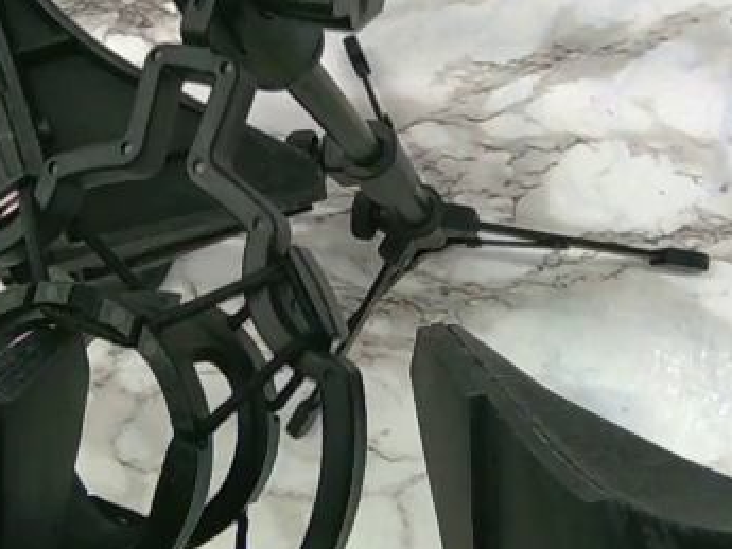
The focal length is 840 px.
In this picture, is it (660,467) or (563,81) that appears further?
(563,81)

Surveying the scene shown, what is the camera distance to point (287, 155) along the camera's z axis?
0.245m

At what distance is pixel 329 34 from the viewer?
0.438 metres

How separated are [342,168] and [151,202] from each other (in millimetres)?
84

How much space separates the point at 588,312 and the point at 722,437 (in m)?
0.074

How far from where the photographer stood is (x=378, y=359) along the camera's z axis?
0.405 meters

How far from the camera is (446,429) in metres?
0.129

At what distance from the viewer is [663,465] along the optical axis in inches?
3.41

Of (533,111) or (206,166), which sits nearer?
(206,166)

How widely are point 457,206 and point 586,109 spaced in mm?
87

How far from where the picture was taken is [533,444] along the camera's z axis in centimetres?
9.1

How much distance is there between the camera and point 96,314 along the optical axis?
0.468ft

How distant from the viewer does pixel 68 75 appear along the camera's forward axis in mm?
223

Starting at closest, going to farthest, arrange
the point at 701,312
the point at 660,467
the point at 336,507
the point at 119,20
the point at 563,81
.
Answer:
the point at 660,467 < the point at 336,507 < the point at 701,312 < the point at 563,81 < the point at 119,20

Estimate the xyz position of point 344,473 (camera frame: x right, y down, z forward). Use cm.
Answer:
(-0.4, 3.4, 14.4)

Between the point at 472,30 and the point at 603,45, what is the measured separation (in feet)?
0.209

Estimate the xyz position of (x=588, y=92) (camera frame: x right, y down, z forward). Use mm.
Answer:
(105, -87, 403)

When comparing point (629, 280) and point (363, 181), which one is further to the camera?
point (629, 280)

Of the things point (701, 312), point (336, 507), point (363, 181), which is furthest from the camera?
point (701, 312)

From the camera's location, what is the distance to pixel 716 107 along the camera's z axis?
388 millimetres

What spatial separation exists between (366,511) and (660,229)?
0.185 m

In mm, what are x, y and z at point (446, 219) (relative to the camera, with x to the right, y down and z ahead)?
(33, -24, 357)

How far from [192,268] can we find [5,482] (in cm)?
33.6
